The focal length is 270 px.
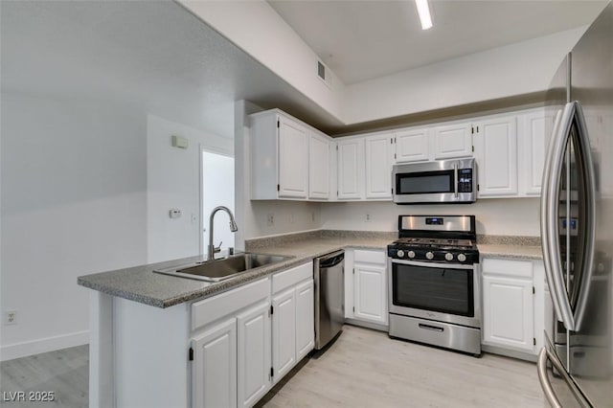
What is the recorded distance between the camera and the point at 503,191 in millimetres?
2688

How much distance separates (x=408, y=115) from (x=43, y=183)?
12.5 feet

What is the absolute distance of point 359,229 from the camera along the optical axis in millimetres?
3713

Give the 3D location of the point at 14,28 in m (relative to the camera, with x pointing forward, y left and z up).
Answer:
(1.62, 1.72, 1.04)

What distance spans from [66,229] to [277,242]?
213 cm

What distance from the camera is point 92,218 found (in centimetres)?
291

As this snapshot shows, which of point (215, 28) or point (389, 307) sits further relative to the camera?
point (389, 307)

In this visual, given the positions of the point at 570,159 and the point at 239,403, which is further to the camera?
the point at 239,403

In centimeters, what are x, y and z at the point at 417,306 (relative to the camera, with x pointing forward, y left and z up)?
(269, -109, -100)

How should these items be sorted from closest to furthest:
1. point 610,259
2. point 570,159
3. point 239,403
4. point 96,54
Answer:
point 610,259, point 570,159, point 239,403, point 96,54

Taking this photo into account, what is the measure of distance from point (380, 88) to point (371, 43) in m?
0.71

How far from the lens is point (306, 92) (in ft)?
8.29

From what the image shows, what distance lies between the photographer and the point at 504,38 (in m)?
2.49

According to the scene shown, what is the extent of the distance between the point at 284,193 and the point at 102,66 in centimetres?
173

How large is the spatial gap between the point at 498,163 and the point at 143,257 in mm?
3971

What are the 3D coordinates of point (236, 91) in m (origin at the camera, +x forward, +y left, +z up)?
(2.45, 0.63, 1.01)

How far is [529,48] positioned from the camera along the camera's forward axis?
8.23ft

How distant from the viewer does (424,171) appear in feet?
9.74

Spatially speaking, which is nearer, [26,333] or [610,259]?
[610,259]

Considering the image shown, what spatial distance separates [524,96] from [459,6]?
1.15m

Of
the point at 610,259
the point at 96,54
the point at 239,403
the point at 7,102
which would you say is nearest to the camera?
the point at 610,259

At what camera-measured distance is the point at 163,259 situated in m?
3.38

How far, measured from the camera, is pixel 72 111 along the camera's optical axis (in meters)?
2.81
